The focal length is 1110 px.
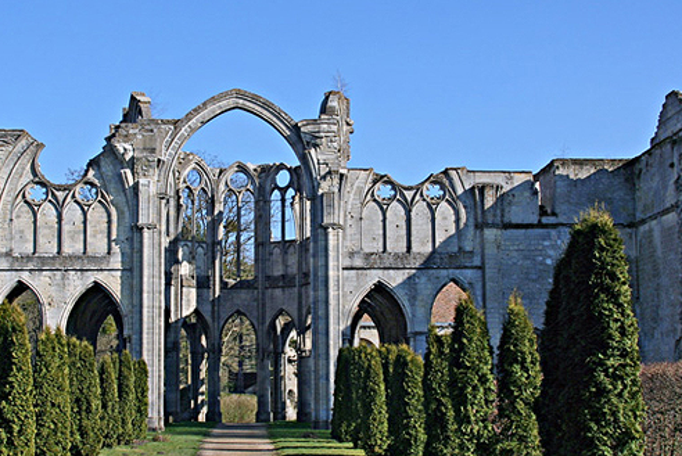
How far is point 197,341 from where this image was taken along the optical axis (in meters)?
48.0

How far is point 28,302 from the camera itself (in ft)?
185

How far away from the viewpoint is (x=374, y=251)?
40.9m

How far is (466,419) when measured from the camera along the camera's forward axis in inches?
717

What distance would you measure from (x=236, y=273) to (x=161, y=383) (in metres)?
14.6

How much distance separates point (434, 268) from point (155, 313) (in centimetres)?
1030

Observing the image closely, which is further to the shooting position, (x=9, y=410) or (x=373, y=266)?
(x=373, y=266)

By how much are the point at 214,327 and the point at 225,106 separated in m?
10.0

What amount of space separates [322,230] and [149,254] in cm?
635

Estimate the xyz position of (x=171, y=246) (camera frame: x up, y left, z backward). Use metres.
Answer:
(-0.75, 7.11, -46.24)

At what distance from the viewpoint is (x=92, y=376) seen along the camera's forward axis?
26774 mm

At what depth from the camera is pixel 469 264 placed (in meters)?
41.1

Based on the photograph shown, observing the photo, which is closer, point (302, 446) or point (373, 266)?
point (302, 446)

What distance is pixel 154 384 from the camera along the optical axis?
39259 mm

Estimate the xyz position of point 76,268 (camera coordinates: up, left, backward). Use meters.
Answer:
(-1.47, 9.68, -40.35)

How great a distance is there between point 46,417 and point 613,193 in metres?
26.3

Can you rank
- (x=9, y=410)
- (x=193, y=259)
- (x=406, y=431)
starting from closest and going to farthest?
1. (x=9, y=410)
2. (x=406, y=431)
3. (x=193, y=259)

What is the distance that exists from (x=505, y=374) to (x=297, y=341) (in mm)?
29795

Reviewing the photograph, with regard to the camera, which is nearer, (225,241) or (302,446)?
(302,446)

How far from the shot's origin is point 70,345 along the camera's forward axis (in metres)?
25.9

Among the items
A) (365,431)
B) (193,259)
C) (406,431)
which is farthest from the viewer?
(193,259)

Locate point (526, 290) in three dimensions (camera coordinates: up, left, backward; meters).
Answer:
(-2.28, -6.75, -40.73)

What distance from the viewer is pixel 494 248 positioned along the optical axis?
134ft
